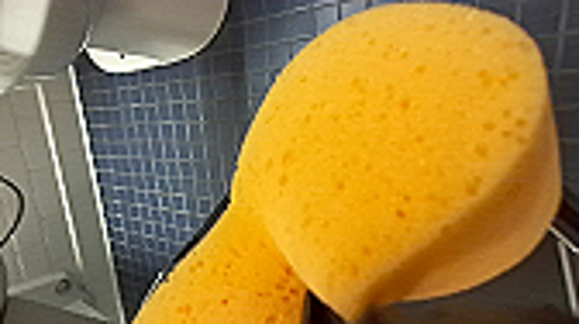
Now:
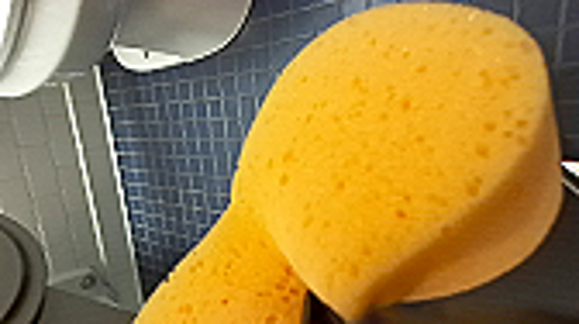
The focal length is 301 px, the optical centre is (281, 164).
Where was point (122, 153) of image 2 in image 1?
[98, 156]
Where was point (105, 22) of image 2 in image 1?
[76, 25]
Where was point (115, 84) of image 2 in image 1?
[91, 86]
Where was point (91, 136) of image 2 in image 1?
[66, 139]
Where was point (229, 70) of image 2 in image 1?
[205, 74]
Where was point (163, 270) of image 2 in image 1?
[142, 273]
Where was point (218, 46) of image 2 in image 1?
[195, 50]
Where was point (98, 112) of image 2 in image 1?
[74, 115]
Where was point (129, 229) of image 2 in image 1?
[105, 232]
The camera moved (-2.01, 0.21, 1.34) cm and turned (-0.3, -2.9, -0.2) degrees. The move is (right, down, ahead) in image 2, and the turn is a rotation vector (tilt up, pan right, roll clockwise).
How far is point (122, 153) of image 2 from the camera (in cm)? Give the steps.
Same point in image 1: (98, 156)
Lens distortion: small
Without the rotation = (98, 156) rotated by (0.3, 2.9, 0.2) degrees = (118, 154)
Parallax in x = 118 - 122 = -4 px, too small to triangulate
Estimated depth: about 105.4 cm
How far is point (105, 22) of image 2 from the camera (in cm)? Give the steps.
Same point in image 1: (76, 25)
Lens distortion: small
Without the rotation = (76, 25) rotated by (0.3, 2.9, 0.2) degrees = (98, 27)
Parallax in x = 98 - 105 = -7 px, too small to triangulate
Estimated depth: about 43.7 cm
